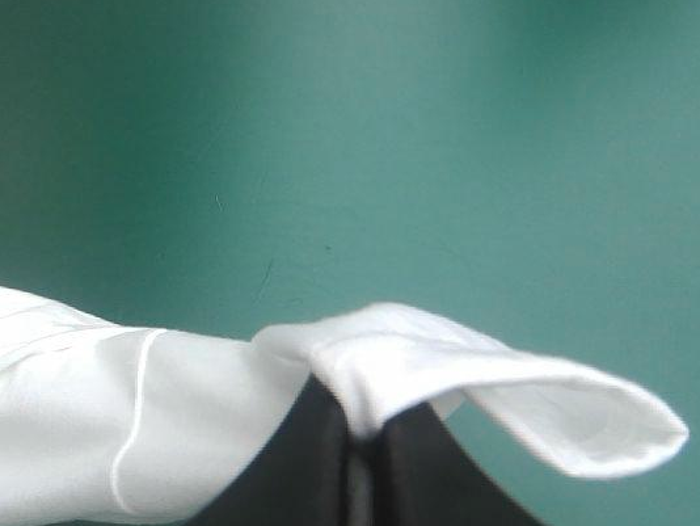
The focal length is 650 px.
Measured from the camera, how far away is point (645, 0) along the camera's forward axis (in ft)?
1.543

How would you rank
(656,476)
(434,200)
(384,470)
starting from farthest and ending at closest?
(434,200)
(656,476)
(384,470)

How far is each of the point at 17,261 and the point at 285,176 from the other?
169 millimetres

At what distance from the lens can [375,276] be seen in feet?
1.290

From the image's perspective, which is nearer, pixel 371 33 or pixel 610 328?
pixel 610 328

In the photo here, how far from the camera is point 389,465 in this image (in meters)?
0.086

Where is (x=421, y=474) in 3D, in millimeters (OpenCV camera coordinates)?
(9, 26, 82)

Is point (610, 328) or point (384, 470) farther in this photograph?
point (610, 328)

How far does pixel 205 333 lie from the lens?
1.247ft

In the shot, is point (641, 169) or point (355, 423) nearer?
point (355, 423)

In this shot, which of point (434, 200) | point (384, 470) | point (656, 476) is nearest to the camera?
point (384, 470)

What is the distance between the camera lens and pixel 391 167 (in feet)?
1.381

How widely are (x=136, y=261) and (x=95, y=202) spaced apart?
5.1 cm

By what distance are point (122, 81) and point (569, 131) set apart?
0.305 m

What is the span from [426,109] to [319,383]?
0.357 metres

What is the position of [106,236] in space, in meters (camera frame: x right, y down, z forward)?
(-0.150, -0.016, 0.402)

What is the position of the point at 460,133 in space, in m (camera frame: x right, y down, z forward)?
(0.074, -0.087, 0.430)

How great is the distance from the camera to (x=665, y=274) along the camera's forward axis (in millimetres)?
392

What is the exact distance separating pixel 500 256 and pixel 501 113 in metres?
0.105

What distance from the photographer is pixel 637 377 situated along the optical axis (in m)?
0.369

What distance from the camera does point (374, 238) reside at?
402mm

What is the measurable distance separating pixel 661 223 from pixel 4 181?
414 millimetres

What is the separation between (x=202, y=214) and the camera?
0.408 meters
